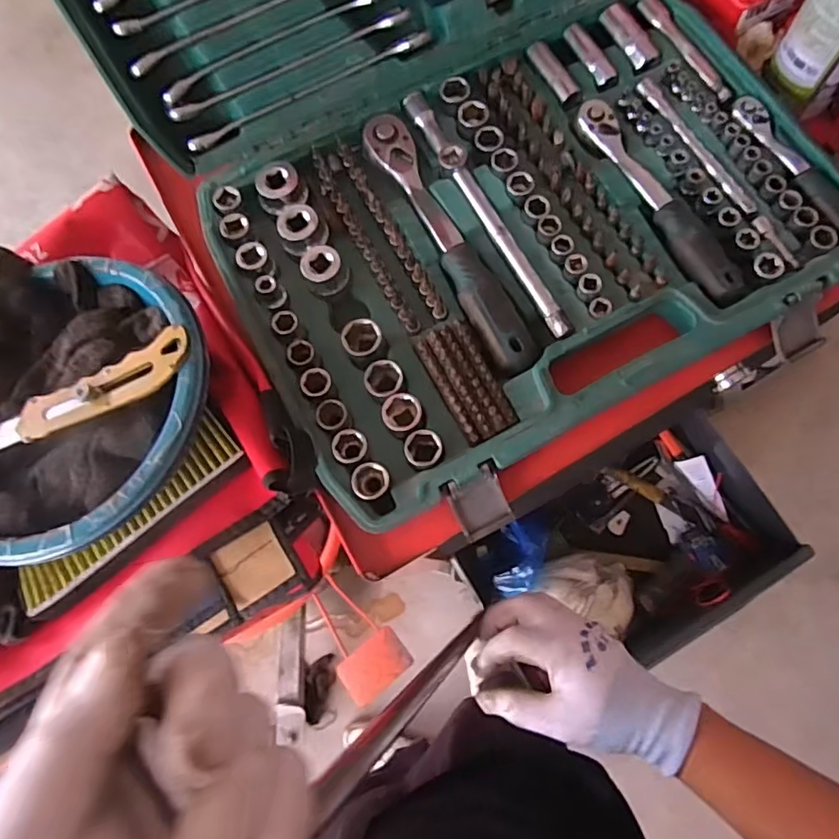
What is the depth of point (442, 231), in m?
0.42
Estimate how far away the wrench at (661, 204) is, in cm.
43.6
